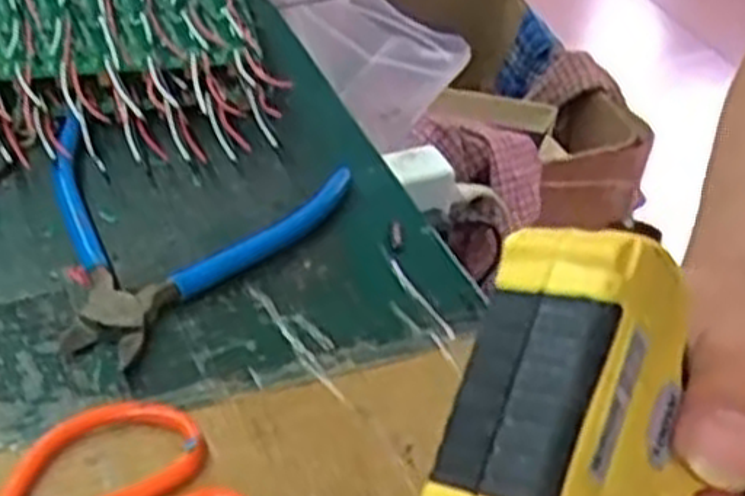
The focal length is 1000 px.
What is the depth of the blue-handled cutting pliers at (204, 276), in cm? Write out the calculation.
Opposite edges: (52, 180), (351, 180)
True span across the view ≈ 12.5 cm
Apparent span = 351 - 52 = 299 px
Depth = focal length * true span / apparent span = 1000 * 12.5 / 299 = 41.8 cm
